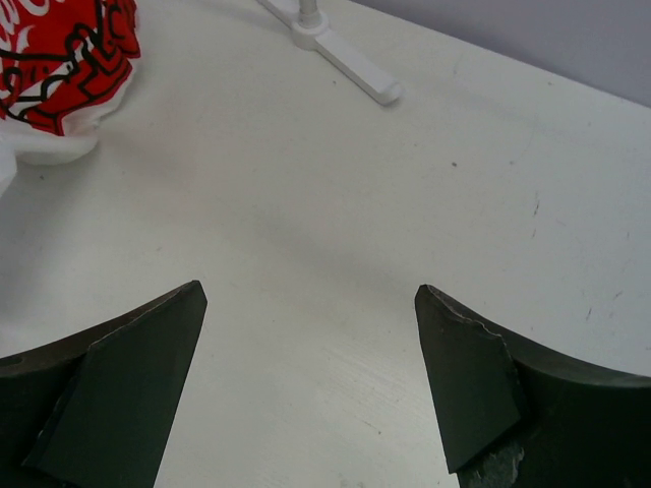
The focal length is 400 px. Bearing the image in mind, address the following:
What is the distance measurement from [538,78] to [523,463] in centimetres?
62.1

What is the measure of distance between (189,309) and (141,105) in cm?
51.9

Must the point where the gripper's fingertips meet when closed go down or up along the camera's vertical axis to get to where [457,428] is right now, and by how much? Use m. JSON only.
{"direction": "down", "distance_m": 0.032}

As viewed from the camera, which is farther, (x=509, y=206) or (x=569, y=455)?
(x=509, y=206)

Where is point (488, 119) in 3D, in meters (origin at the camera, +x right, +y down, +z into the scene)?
(0.218, -0.175, 0.531)

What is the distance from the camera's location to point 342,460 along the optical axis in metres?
0.37

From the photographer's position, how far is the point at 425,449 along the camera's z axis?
374 mm

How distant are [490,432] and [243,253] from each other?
1.302ft

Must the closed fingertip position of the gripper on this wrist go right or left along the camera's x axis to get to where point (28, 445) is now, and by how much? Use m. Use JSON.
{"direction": "left", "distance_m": 0.041}

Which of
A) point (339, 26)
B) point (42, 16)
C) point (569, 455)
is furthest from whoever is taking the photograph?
point (339, 26)

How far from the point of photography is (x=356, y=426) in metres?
0.38

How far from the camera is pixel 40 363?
2.91 inches

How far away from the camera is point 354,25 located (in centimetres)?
61.0

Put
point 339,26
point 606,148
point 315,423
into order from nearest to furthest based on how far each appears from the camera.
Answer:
point 315,423 < point 606,148 < point 339,26

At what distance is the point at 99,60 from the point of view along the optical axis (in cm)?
48.0

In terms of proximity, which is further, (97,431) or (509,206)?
(509,206)

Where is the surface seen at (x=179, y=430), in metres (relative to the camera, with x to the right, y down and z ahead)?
(-0.143, 0.176, 0.385)

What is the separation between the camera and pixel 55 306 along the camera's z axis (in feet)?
1.44

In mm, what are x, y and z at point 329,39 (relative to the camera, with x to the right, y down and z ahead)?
(5, -306, 575)

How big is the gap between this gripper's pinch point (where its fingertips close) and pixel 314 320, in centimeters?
28.3

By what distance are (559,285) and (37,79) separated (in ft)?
2.07

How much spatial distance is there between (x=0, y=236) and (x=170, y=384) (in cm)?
49.9

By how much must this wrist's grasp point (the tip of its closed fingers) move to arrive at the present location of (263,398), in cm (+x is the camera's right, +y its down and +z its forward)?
(-5.5, 13.1, 24.6)

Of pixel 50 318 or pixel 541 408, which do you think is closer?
pixel 541 408

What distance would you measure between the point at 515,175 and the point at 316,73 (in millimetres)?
306

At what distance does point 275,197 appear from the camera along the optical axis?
1.604ft

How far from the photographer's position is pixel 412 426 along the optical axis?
0.38m
